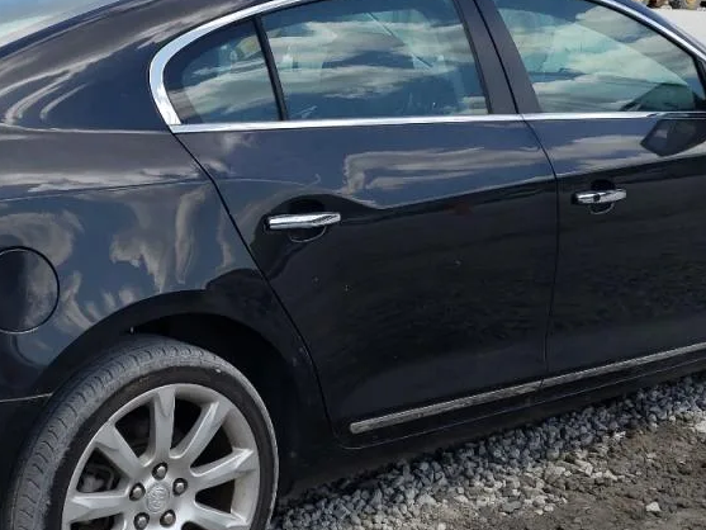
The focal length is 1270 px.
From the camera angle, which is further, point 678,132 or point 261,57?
point 678,132

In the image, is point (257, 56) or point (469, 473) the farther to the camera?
point (469, 473)

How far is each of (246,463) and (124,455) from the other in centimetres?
33

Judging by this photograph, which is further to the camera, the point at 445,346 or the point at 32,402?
the point at 445,346

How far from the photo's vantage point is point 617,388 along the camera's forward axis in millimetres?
3895

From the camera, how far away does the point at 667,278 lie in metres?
3.89

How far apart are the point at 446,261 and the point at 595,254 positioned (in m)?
0.58

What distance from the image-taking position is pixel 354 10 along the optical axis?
10.8 feet

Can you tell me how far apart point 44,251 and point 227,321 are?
501 millimetres

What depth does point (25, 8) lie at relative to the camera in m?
3.09

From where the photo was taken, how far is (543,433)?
424 cm

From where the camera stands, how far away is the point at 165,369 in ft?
8.81

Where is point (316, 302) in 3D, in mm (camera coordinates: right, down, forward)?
(-88, 87, 2969)

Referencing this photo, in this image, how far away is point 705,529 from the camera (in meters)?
3.61

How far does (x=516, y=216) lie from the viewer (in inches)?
134

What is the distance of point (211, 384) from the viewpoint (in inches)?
110

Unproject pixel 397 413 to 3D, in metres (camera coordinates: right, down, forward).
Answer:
(0.11, 0.38, 3.25)

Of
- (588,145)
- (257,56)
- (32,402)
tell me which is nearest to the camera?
(32,402)

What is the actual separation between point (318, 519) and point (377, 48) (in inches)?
51.1

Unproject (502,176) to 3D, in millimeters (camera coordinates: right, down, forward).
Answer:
(385, -231, 3374)

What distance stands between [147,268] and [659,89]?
6.57 feet

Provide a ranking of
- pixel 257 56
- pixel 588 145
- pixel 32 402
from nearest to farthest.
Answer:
1. pixel 32 402
2. pixel 257 56
3. pixel 588 145

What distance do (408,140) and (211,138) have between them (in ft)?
1.92
